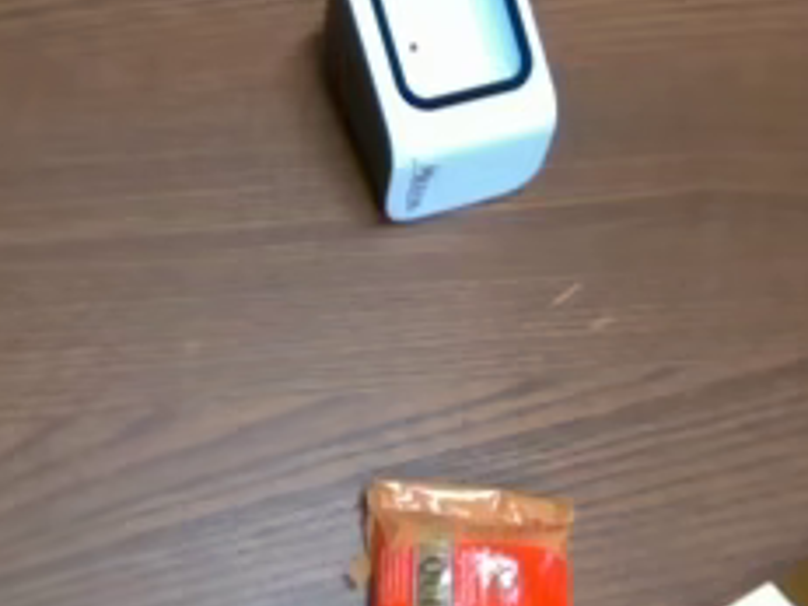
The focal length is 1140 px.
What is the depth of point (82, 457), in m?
0.516
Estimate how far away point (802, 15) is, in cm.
67.5
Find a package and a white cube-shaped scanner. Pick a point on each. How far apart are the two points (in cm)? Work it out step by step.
Package: pixel (463, 544), depth ≈ 50.4 cm
White cube-shaped scanner: pixel (438, 75), depth ≈ 53.1 cm
Offset in the image plane ≈ 21.7 cm
Depth offset = 53.1 - 50.4 = 2.7 cm
Straight-line distance = √(offset in the image plane² + depth offset²) = √(21.7² + 2.7²) = 21.9 cm
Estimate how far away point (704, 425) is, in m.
0.577
